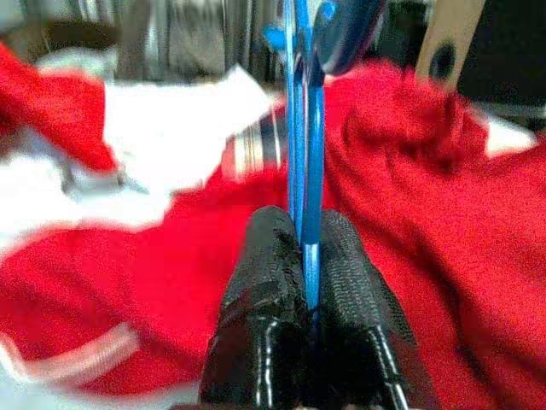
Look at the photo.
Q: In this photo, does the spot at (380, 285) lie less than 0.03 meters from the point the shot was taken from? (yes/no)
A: No
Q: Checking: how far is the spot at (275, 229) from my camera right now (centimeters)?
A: 7.6 centimeters
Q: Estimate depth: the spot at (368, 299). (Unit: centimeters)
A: 6.0 centimeters
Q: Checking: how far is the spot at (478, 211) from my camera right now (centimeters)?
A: 15.9 centimeters
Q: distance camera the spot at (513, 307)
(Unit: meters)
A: 0.124 meters
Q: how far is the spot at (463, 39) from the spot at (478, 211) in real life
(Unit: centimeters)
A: 88.2 centimeters
